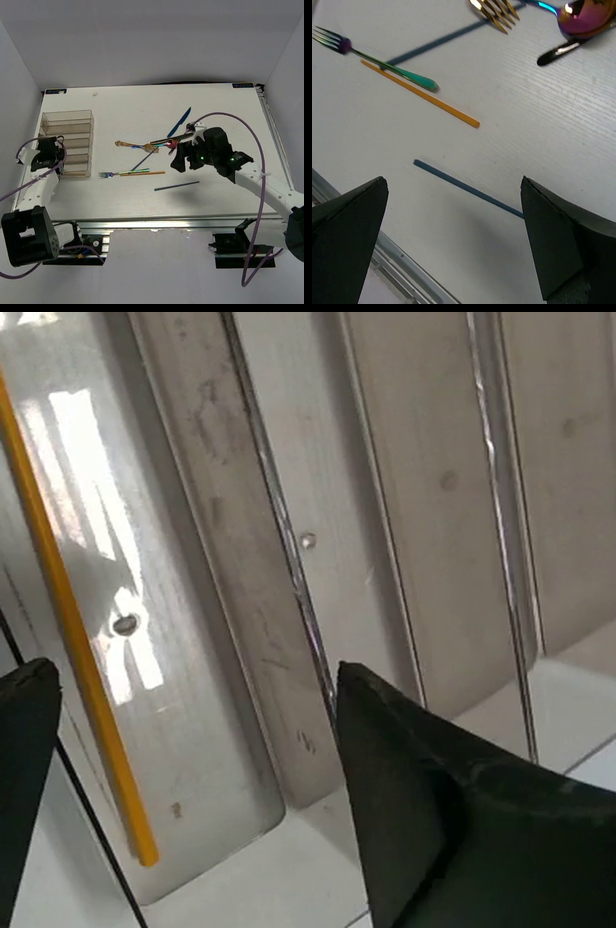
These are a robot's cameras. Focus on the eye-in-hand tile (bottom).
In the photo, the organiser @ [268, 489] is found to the right of the gripper.
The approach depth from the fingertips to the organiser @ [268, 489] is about 2.0 inches.
